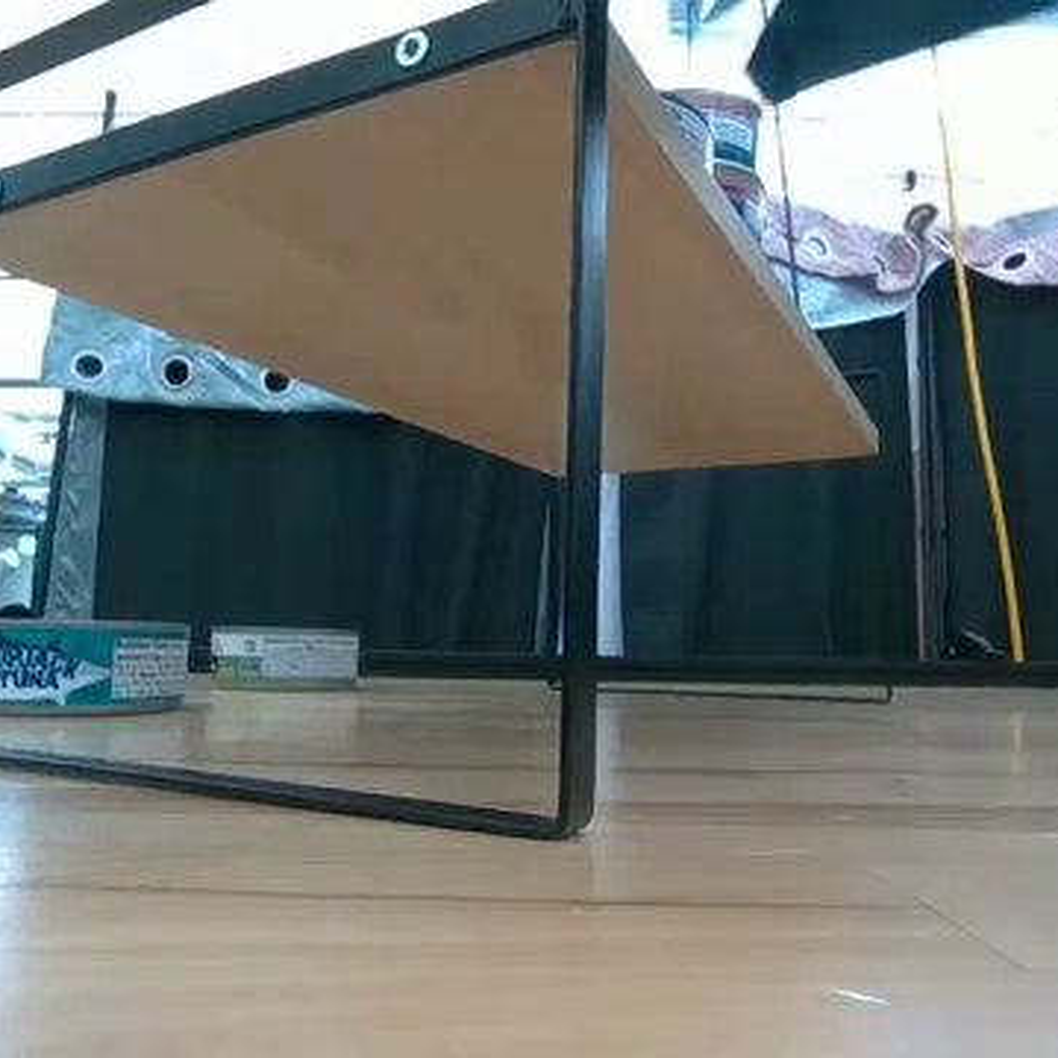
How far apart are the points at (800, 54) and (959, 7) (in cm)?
3.9
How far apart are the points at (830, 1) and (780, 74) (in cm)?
2.2
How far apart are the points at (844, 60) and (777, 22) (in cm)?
2.1
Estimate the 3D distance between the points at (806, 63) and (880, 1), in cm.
2.4
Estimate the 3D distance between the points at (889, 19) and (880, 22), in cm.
0.2
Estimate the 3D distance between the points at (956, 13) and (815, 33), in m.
0.035
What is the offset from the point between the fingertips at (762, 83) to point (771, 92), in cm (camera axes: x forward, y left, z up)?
-0.6, -0.1, -0.5
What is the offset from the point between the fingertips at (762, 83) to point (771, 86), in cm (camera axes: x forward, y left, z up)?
-0.7, -0.1, -0.4
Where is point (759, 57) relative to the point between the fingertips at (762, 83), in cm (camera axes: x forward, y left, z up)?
-0.7, 0.3, 0.4
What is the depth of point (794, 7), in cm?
25.5
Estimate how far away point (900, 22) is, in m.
0.240
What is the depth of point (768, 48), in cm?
26.5
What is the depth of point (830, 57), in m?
0.254
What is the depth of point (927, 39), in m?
0.254
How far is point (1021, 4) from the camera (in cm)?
24.6
